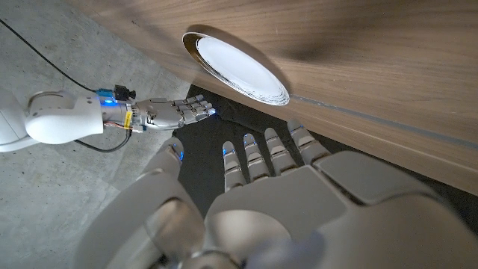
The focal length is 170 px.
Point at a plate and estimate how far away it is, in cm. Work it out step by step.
Location: (229, 64)
Edge pixels: (183, 35), (287, 101)
Apparent size = sqrt((287 - 183)**2 + (101 - 35)**2) = 123 px
True size ~ 25.4 cm
Depth = focal length * true size / apparent size = 170 * 25.4 / 123 = 35.1 cm
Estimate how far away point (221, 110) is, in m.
0.874
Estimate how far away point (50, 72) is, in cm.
75.9
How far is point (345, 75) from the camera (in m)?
0.217
